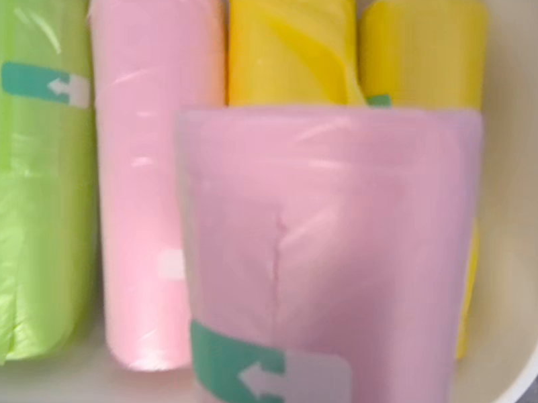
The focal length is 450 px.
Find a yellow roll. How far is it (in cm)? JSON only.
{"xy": [292, 27], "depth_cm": 15.7}
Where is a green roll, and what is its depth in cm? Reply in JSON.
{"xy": [10, 10], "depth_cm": 14.8}
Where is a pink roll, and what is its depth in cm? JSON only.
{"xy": [154, 18], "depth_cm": 15.4}
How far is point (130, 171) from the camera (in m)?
0.155
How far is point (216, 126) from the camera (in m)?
0.061
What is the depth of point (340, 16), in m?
0.160
